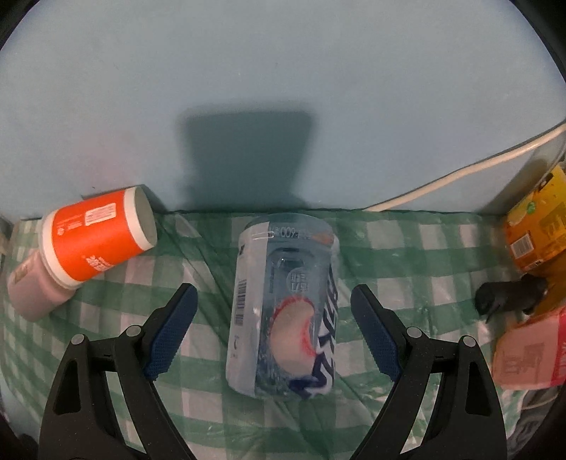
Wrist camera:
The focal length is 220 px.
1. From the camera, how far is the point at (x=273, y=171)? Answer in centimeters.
~16.9 cm.
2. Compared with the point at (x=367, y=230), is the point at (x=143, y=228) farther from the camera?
No.
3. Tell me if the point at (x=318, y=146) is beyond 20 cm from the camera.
No.
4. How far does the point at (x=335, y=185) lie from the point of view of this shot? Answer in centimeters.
~18.2 cm.
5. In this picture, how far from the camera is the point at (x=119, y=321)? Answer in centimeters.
~16.4 cm.
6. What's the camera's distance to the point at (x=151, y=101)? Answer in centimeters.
~10.3 cm.
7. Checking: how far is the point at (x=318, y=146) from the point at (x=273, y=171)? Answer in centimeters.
~4.3 cm.
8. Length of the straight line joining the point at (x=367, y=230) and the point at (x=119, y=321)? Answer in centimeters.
~26.3 cm.
